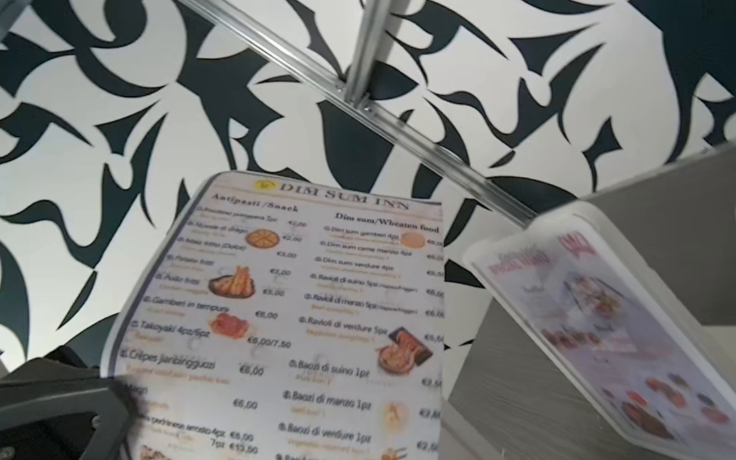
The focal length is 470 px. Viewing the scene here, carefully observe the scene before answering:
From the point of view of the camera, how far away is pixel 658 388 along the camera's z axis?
11.31 inches

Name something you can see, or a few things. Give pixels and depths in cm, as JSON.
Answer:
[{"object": "DIM SUM INN menu", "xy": [298, 351], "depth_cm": 19.9}]

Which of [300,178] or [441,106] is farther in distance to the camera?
[300,178]

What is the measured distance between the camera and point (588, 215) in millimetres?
234

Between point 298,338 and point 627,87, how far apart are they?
1.704 feet

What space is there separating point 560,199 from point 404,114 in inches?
12.68

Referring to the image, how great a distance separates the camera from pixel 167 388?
0.635 ft

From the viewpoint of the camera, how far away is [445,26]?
63.5 cm

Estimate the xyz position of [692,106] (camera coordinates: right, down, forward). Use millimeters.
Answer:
(365, -129, 506)

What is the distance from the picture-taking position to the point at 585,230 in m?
0.238

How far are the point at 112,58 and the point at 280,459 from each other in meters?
0.874

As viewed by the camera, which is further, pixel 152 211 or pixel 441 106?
pixel 152 211

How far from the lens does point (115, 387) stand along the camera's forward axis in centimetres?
19.2

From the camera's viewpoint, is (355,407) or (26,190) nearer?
(355,407)

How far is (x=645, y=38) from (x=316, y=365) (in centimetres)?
48.4

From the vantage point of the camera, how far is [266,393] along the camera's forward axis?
190 millimetres

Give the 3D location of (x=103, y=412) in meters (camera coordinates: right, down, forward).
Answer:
(-0.104, 0.068, 0.192)

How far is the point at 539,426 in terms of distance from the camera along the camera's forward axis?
53.5cm
